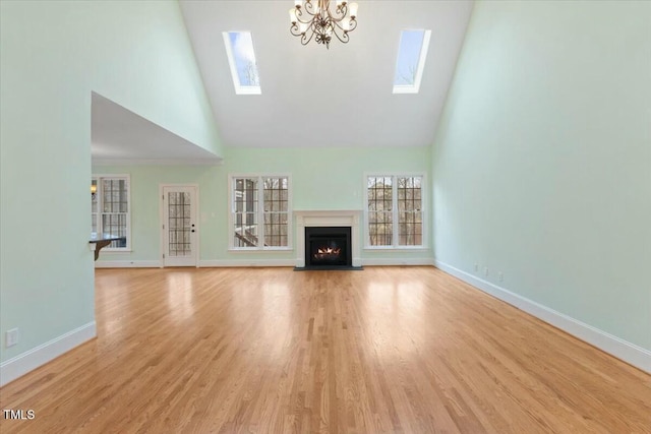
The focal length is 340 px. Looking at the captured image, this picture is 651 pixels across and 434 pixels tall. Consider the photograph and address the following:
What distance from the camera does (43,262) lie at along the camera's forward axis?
2.79m

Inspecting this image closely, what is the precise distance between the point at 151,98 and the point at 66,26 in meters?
1.44

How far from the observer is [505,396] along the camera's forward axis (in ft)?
7.18

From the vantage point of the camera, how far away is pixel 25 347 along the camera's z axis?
8.55 ft

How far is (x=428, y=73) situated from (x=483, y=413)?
606 cm

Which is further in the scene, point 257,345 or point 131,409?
point 257,345

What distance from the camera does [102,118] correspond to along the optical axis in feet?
14.2

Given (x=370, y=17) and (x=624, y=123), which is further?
(x=370, y=17)

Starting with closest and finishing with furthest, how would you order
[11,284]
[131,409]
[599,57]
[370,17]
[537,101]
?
[131,409] < [11,284] < [599,57] < [537,101] < [370,17]

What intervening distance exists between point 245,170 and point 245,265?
2.26m

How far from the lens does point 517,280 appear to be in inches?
171

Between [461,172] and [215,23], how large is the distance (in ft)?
16.4

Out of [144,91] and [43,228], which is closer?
[43,228]

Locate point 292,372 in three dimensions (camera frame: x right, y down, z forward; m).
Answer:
(-0.25, 1.17, 2.54)

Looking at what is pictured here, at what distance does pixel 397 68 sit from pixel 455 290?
14.6ft

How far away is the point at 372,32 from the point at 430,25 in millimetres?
997

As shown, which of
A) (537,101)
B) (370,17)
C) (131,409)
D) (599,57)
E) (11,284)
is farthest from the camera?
(370,17)

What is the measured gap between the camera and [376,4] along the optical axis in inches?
218

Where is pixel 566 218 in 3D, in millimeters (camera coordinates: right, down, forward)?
(2457, 10, 3447)

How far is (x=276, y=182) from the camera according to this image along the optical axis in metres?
8.05

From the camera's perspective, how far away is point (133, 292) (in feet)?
17.8

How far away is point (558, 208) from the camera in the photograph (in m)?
3.55

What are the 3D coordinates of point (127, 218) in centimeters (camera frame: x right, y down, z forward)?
(-464, 2, 791)
